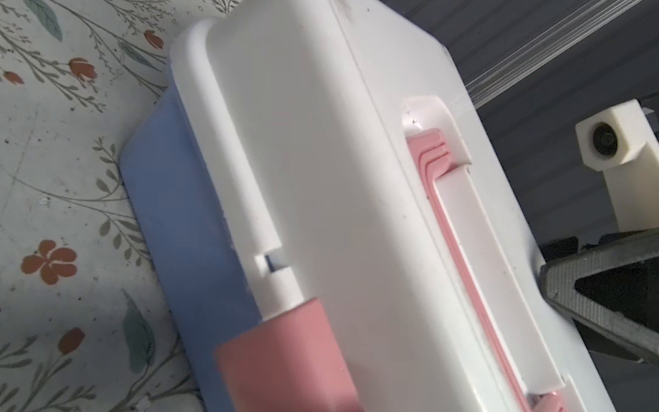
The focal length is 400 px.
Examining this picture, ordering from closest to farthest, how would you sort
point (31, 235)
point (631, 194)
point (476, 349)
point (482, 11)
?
1. point (476, 349)
2. point (31, 235)
3. point (631, 194)
4. point (482, 11)

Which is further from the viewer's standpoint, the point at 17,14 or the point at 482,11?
the point at 482,11

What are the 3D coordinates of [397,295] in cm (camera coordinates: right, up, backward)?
(2.0, -2.5, -11.6)

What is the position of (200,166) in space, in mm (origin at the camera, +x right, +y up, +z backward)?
(-47, 13, -157)

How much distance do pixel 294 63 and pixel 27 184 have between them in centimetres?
11.9

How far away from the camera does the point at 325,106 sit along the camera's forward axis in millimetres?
125

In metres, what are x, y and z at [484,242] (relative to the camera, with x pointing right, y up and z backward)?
(0.066, -0.015, -0.165)

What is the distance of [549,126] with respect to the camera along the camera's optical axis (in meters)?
0.746

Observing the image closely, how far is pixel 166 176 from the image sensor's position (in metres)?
0.172

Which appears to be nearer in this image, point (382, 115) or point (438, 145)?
point (382, 115)

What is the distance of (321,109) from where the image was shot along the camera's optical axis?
126 millimetres

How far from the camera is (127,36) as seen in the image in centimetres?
23.9

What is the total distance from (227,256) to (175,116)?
0.179 feet

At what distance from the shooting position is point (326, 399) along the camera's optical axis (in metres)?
0.114

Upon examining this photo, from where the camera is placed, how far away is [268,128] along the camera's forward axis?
0.448 feet

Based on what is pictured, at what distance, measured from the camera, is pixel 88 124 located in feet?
0.656

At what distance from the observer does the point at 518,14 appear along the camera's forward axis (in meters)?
0.714

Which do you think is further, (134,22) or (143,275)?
(134,22)

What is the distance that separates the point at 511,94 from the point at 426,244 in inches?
32.05

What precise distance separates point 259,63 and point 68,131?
10.7 centimetres

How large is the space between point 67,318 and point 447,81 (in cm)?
19.3

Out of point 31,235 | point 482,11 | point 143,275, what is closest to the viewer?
point 31,235

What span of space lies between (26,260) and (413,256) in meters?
0.142
